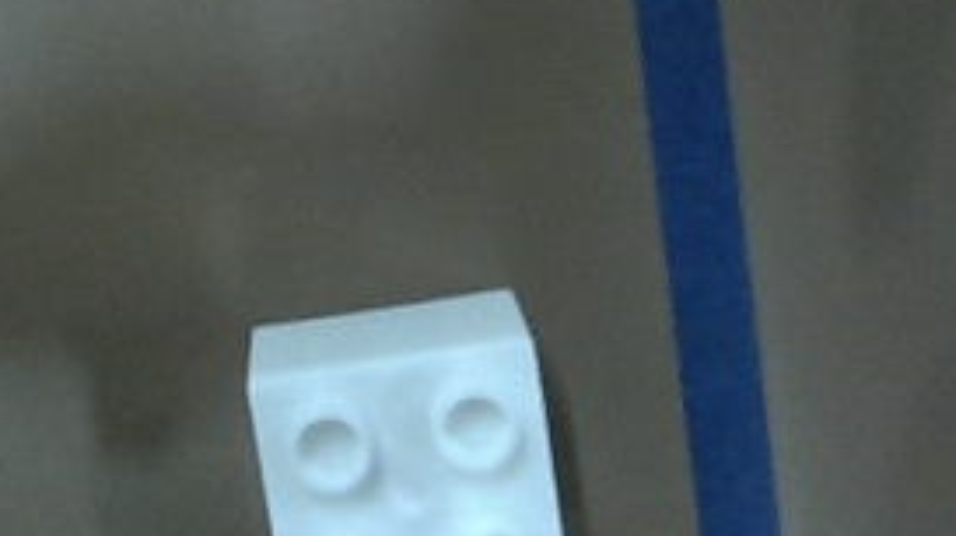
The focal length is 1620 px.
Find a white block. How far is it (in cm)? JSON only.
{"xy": [400, 418], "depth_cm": 17.3}
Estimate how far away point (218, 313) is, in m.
0.186
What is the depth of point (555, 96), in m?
0.183
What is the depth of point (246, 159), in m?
0.184
